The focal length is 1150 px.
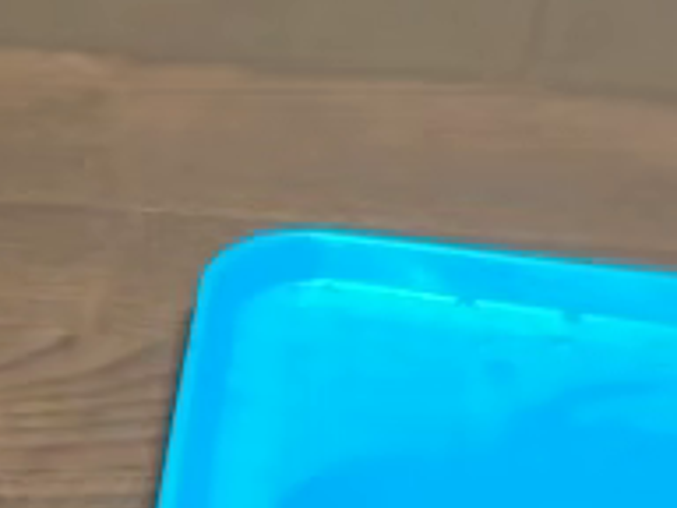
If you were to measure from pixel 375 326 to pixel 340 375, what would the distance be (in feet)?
0.11

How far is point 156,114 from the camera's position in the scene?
55.5cm

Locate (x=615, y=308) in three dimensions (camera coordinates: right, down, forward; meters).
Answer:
(0.100, 0.020, 0.451)

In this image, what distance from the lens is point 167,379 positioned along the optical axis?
15.13 inches

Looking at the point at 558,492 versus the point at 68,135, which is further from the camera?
the point at 68,135

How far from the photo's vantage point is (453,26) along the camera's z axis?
2.046 ft

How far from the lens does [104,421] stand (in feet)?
1.19

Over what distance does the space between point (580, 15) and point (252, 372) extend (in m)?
0.33

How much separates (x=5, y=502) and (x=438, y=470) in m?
0.13

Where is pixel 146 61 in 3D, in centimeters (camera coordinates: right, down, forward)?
(-10.5, -10.4, 60.8)

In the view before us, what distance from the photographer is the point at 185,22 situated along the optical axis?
1.997ft

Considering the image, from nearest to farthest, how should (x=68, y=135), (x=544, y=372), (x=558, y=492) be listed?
1. (x=558, y=492)
2. (x=544, y=372)
3. (x=68, y=135)

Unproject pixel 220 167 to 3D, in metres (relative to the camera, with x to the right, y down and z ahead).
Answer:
(-0.055, -0.039, 0.517)

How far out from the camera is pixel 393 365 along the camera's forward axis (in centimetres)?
40.5

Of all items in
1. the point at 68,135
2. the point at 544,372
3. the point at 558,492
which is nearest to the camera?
the point at 558,492

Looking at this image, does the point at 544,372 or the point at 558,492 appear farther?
the point at 544,372

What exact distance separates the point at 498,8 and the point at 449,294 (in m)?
0.23

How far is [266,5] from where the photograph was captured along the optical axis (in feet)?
2.00

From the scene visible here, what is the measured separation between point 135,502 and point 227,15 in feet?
1.11

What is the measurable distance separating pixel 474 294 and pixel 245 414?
115mm

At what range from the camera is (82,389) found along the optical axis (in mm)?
374

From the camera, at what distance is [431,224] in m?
0.50
